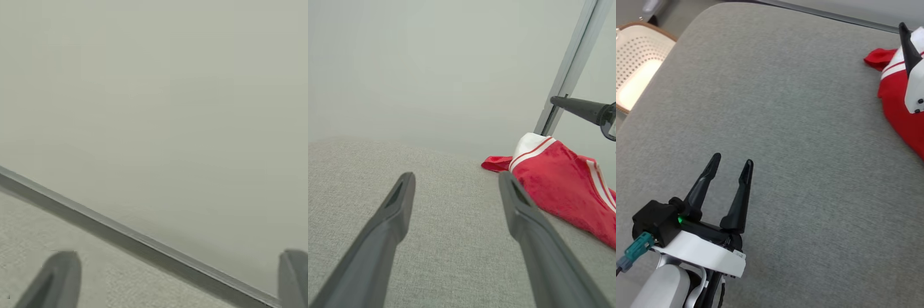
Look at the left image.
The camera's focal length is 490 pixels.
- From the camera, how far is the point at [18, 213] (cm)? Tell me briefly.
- That's 38.9 centimeters.
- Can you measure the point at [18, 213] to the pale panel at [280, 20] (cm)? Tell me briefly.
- Roughly 29.9 centimeters.
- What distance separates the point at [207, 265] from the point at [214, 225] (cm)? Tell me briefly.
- It's about 8.0 centimeters.
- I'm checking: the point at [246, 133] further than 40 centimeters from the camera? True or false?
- True.
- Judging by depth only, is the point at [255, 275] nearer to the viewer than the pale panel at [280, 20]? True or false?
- False.
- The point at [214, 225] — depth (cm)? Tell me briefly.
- 65.8 centimeters.
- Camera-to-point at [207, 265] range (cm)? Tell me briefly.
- Its depth is about 70.4 centimeters.
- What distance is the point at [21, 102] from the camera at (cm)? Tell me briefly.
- 81.3 centimeters.
